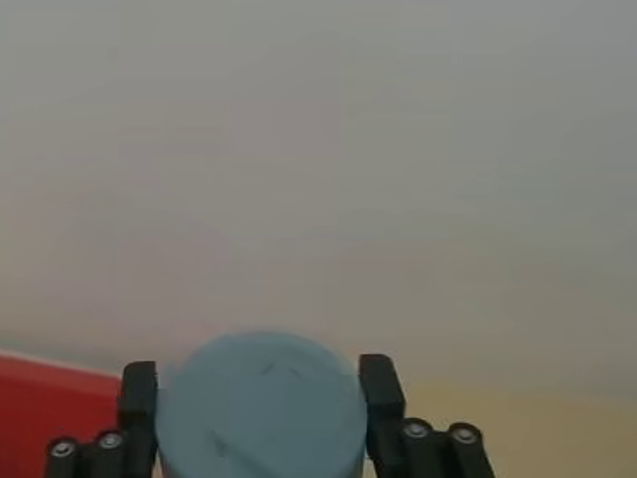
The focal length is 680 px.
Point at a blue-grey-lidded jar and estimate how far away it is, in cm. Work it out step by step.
Position in the image: (260, 416)
Edges: (157, 431), (365, 424)
Size in the image = √((365 - 157)² + (431 - 424)²) = 208 px
Real size ≈ 4.7 cm
Depth = focal length × real size / size in the image = 680 × 4.7 / 208 = 15.4 cm
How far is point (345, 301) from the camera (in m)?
0.376
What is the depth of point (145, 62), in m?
0.334
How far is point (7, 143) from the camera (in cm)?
39.4
